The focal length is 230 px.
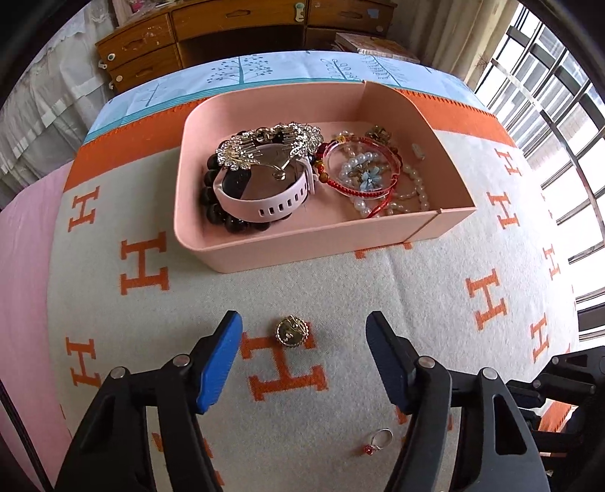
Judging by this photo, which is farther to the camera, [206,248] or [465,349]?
[465,349]

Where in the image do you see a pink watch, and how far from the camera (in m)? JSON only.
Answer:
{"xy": [264, 197], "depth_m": 0.121}

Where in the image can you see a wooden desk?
(246, 22)

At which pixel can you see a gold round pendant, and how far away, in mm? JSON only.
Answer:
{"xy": [292, 331], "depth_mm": 131}

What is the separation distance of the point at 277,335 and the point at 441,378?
9.3 centimetres

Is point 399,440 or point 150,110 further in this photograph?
point 150,110

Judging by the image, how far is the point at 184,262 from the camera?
0.475ft

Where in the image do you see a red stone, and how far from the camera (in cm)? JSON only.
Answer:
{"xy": [368, 450], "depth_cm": 11.0}

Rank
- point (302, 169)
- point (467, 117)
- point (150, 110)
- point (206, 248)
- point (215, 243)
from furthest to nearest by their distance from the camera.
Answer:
point (467, 117), point (150, 110), point (215, 243), point (302, 169), point (206, 248)

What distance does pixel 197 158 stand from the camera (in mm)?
140

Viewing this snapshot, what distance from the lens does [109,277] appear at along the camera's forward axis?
13.7cm

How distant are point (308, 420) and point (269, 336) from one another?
0.060 metres

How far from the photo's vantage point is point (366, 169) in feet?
0.532

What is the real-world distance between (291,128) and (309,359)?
0.151 meters

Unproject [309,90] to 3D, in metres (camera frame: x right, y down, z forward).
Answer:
(0.006, -0.132, 0.152)

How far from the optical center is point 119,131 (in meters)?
0.185

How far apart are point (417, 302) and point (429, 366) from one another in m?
0.084

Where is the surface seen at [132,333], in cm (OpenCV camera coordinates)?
(-11.9, 5.5, 12.6)

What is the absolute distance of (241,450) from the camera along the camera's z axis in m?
0.108

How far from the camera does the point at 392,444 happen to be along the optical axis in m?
0.113

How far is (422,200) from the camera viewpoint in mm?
160

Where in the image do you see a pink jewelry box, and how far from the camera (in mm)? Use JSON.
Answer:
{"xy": [378, 231], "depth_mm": 125}
